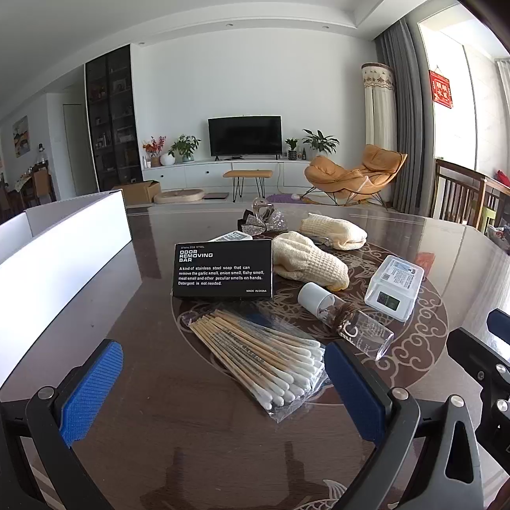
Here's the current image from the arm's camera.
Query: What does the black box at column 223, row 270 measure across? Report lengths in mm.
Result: 59 millimeters
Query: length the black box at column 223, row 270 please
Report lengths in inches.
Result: 4.0 inches
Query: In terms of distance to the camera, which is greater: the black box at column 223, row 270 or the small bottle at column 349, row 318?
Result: the black box
